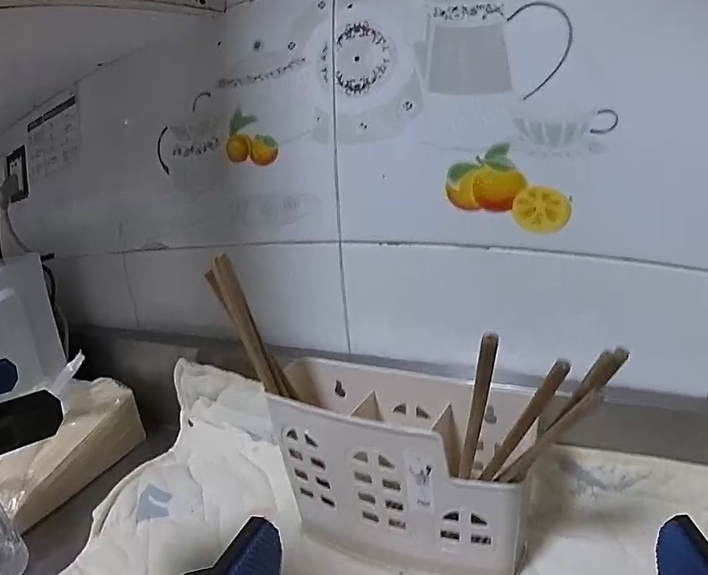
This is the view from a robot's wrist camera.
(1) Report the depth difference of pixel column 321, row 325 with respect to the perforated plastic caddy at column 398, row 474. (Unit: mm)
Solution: 181
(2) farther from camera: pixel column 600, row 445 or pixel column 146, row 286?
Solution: pixel column 146, row 286
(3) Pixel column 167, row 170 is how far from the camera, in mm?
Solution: 526
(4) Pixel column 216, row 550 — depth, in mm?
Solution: 379
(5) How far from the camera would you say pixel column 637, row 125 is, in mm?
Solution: 305
